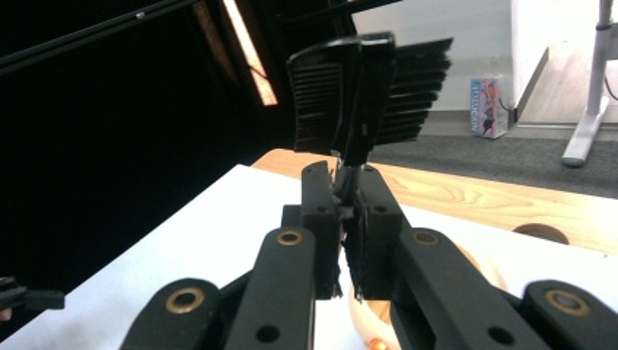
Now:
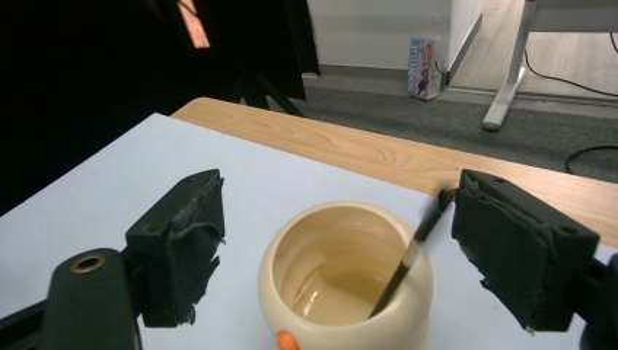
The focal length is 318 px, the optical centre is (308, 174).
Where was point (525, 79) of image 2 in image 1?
[610, 109]
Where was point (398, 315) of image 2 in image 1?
hidden
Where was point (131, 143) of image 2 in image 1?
[220, 191]
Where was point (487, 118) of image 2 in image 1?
[567, 154]
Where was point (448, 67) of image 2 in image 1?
[514, 104]
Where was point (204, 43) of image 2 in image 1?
[272, 100]
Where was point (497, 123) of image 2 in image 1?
[580, 158]
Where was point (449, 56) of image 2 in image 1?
[515, 93]
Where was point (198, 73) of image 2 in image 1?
[268, 128]
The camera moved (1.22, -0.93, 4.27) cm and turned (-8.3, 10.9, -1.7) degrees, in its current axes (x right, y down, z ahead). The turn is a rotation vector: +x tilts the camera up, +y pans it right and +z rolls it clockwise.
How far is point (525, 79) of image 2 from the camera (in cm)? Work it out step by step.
Match in image 1: (610, 109)
Lens distortion: small
With the camera's turn undone = (610, 109) rotated by (8.3, -10.9, 1.7) degrees = (522, 80)
Disparity in x = 522 - 525 = -3 px, too small to triangulate
Estimated depth ~ 143.4 cm
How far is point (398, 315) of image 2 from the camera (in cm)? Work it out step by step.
Match in image 1: hidden, so can't triangulate
Estimated depth ~ 15.6 cm
